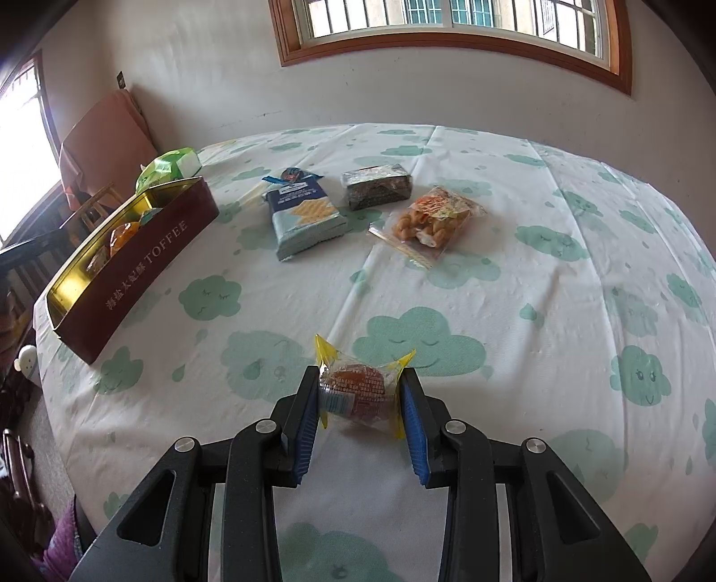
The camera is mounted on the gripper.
<question>Point (211, 163) vs point (234, 474), which is nearer the lens?</question>
<answer>point (234, 474)</answer>
<question>If you measured straight from point (163, 354) to point (496, 447) with a ruler, what would you get? Report lengths in inches.</question>
<answer>8.1 inches</answer>
<question>Along the viewing direction, how far away is point (242, 270)? Report lengths in inches.</question>
<answer>8.2 inches</answer>
<question>Judging from the image, how far is point (489, 185) from point (234, 474)? Report lengths in inches.</question>
<answer>12.4 inches</answer>
